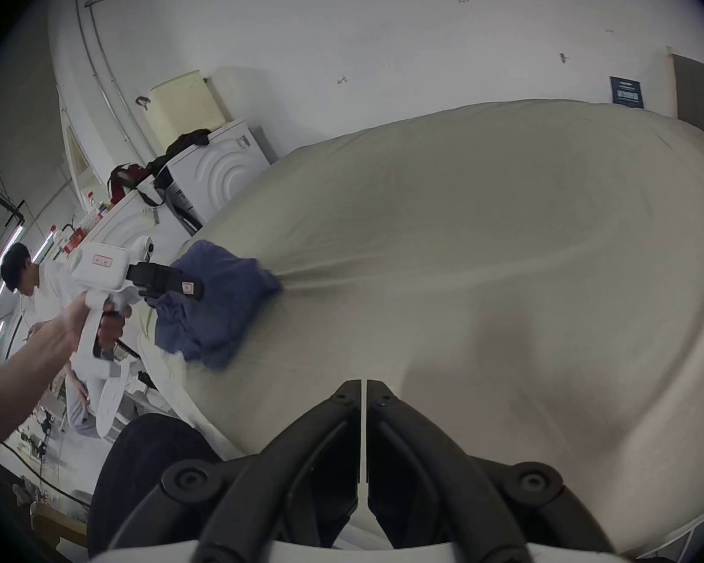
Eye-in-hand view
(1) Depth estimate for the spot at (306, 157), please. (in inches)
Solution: The depth is 35.6 in.
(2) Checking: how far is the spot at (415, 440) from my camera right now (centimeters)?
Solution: I'd estimate 6.2 cm.
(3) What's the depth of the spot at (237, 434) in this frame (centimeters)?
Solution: The camera is 19.3 cm from the spot at (237, 434).
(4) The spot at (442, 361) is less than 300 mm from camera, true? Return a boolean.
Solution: true
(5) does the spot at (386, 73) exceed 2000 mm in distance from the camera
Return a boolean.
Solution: false
